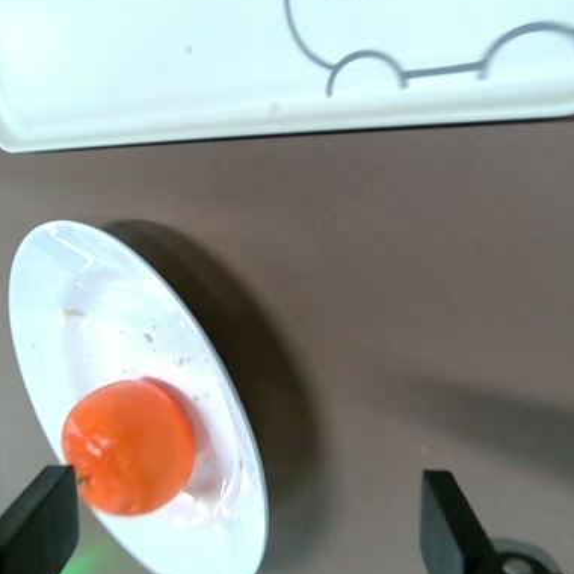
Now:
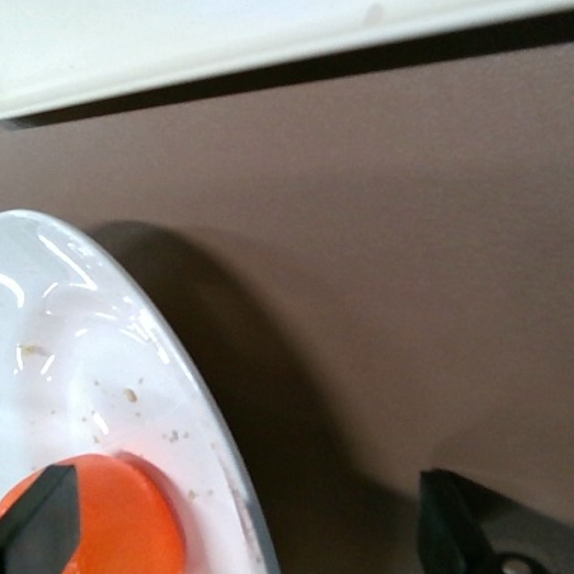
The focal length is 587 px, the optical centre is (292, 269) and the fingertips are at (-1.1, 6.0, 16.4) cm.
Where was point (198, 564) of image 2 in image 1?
[204, 444]
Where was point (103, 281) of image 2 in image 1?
[124, 263]
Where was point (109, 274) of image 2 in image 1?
[128, 258]
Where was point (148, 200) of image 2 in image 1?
[147, 206]
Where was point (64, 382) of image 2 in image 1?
[97, 334]
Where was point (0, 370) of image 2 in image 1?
[48, 329]
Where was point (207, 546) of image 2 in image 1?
[209, 431]
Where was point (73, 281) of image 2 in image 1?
[100, 264]
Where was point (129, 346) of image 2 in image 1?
[144, 304]
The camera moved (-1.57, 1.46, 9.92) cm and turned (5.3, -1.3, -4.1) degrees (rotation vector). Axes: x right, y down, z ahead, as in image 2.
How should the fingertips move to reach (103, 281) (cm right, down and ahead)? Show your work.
Match in image 1: (124, 263)
Lens distortion: small
With the camera's turn undone = (124, 263) rotated by (-5.3, 1.3, 4.1) degrees = (137, 306)
Parallax in x = 137 - 103 = 34 px
Pixels from centre = 137 - 292 = -155 px
Depth = (focal length · move right - pixels from centre · move ahead) / parallax = (587 · (-1.57) - (-155) · 9.92) / 34 = (-921.59 - (-1537.6)) / 34 = 616.01 / 34 = 18.1 cm
Right of the camera = (x - centre x) · depth / focal length = (103 - 292) · 18.1 / 587 = -5.8 cm
Down from the camera = (y - centre y) · depth / focal length = (281 - 269) · 18.1 / 587 = 0.4 cm
From the fingertips = (right, down, depth) - fingertips = (-5.8, 0.4, 18.1) - (-1.1, 6.0, 16.4) = (-4.7, -5.6, 1.7) cm
If I closed now, would that point be between the fingertips? no
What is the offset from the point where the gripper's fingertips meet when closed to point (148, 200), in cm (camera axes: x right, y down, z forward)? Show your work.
Match in image 1: (147, 206)
Lens distortion: small
With the camera's turn undone = (147, 206) rotated by (-5.3, 1.3, 4.1) degrees = (165, 251)
Parallax in y = 251 - 200 = 51 px
Pixels from centre = 251 - 269 = -18 px
Depth = (focal length · move down - pixels from centre · move ahead) / parallax = (587 · 1.46 - (-18) · 9.92) / 51 = (857.02 - (-178.56)) / 51 = 1035.58 / 51 = 20.3 cm
Right of the camera = (x - centre x) · depth / focal length = (148 - 292) · 20.3 / 587 = -5.0 cm
Down from the camera = (y - centre y) · depth / focal length = (200 - 269) · 20.3 / 587 = -2.4 cm
From the fingertips = (right, down, depth) - fingertips = (-5.0, -2.4, 20.3) - (-1.1, 6.0, 16.4) = (-3.9, -8.4, 3.9) cm
If I closed now, would that point be between the fingertips? no
